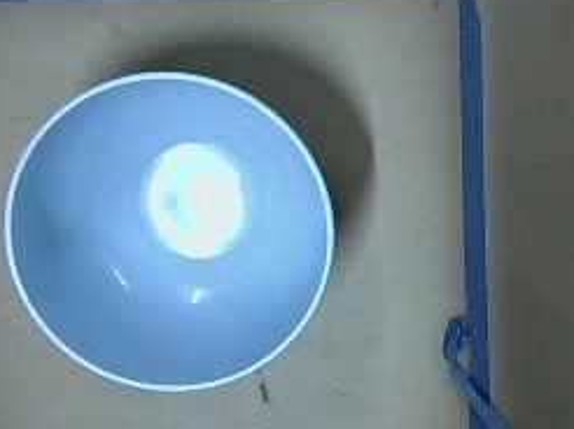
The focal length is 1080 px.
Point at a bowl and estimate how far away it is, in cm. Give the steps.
Pixel: (166, 213)
Opposite edges: (5, 231), (332, 231)
Size in the image = 332 - 5 = 327 px
Physical size ≈ 13.5 cm
Depth = focal length * physical size / size in the image = 1080 * 13.5 / 327 = 44.6 cm
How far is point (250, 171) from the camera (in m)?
0.486
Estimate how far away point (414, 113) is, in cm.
49.3
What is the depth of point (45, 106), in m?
0.492
